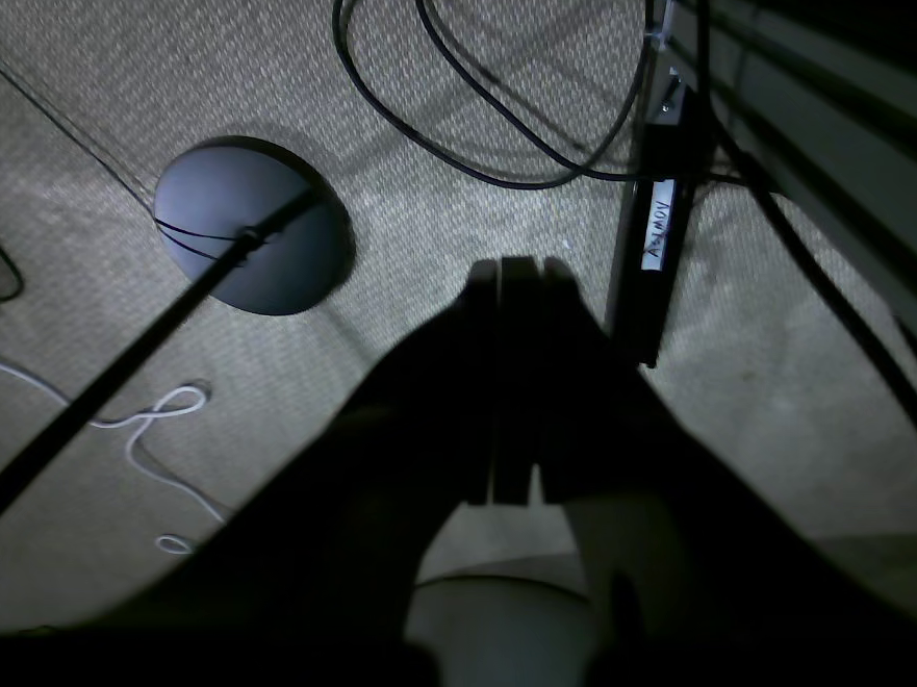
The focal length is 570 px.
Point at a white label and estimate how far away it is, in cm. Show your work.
Location: (657, 251)
Edge pixels: (650, 271), (665, 180)
Span in the image = sqrt((665 - 650)^2 + (271 - 180)^2) = 92 px
Actual span: about 11.3 cm
Distance = focal length * actual span / span in the image = 570 * 11.3 / 92 = 70.0 cm
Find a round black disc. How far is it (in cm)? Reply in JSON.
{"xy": [254, 225], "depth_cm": 72.4}
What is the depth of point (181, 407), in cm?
98.8
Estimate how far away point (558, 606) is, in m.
1.219
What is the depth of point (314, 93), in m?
0.637
